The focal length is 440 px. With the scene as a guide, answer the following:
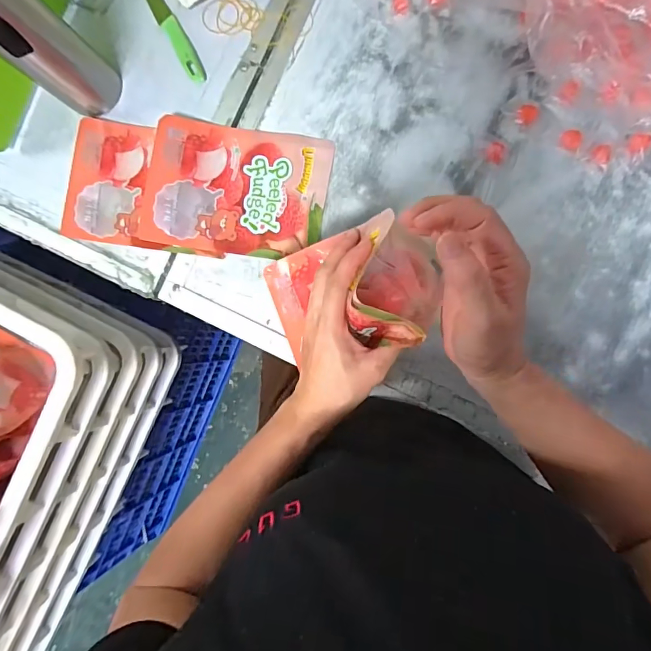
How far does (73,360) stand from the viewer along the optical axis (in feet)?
1.662

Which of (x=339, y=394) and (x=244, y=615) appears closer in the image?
(x=244, y=615)

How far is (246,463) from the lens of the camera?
400mm

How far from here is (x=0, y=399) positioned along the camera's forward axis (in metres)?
0.498

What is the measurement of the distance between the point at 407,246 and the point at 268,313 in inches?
9.17

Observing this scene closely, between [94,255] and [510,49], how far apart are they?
0.576m

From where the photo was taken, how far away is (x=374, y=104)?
1.700ft

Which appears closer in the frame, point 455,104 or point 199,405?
point 455,104

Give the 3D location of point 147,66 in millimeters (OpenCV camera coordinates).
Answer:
(-234, -342, 570)

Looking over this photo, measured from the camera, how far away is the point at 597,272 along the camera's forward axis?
46.7cm

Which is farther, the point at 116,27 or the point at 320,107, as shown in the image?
the point at 116,27

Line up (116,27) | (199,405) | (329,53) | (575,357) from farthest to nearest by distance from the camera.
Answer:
(199,405), (116,27), (329,53), (575,357)

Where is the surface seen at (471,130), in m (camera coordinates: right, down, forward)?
(0.173, -0.231, 0.496)

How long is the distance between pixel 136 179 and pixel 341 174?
27.2 cm

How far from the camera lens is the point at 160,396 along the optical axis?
0.749 metres

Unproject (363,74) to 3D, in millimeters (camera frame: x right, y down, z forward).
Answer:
(48, -312, 524)

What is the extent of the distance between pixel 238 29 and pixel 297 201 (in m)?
0.244

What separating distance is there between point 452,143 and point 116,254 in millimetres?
445

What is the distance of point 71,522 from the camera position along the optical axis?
65.9 cm

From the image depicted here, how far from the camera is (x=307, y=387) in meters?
0.384

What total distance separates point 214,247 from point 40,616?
0.622 m

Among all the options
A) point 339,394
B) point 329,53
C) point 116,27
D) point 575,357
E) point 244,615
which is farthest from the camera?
point 116,27

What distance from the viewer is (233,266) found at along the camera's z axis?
552 millimetres
